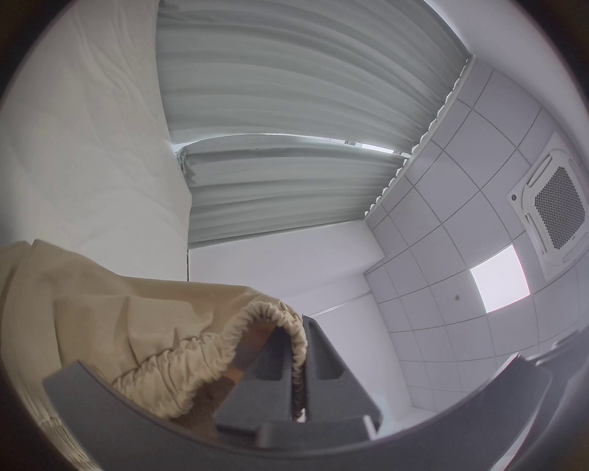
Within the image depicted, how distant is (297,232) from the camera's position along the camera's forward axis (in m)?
2.330

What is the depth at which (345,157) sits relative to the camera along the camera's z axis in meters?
1.469

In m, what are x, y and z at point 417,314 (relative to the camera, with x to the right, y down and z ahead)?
(1.924, 1.234, 1.956)

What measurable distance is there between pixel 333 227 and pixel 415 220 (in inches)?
48.38

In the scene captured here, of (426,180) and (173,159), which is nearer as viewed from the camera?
(173,159)

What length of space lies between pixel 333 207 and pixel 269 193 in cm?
96.1

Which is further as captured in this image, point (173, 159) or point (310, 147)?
point (310, 147)

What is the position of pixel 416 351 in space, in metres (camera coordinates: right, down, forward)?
(2.106, 2.005, 1.928)

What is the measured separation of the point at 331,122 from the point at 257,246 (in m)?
1.676

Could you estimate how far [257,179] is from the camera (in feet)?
4.631

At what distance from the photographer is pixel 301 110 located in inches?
39.03

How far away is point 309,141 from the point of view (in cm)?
123.5

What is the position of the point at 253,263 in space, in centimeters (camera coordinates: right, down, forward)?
(-53.4, 36.3, 203.0)

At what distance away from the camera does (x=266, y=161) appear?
1.259m

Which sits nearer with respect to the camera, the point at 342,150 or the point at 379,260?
the point at 342,150

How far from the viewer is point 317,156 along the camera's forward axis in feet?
4.499

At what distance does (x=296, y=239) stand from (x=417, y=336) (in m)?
2.587

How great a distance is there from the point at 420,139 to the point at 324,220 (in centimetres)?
174.0

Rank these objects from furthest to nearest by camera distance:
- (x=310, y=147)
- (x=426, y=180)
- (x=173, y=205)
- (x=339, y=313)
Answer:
(x=339, y=313)
(x=426, y=180)
(x=310, y=147)
(x=173, y=205)

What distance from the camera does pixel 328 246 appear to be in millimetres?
2361

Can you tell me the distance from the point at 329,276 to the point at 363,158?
1.592 m

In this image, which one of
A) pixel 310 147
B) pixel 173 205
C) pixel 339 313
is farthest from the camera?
pixel 339 313

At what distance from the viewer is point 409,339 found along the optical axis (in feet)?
6.828
